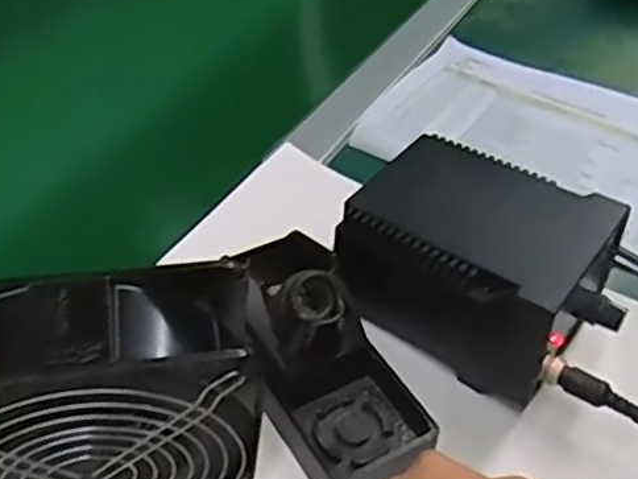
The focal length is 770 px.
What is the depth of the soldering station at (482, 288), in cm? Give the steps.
Opposite edges: (339, 222), (621, 322)
Real span: about 19.2 cm
Span in pixels = sqrt((621 - 339)^2 + (322 - 222)^2) = 299 px
Depth = focal length * real span / span in pixels = 770 * 19.2 / 299 = 49.4 cm
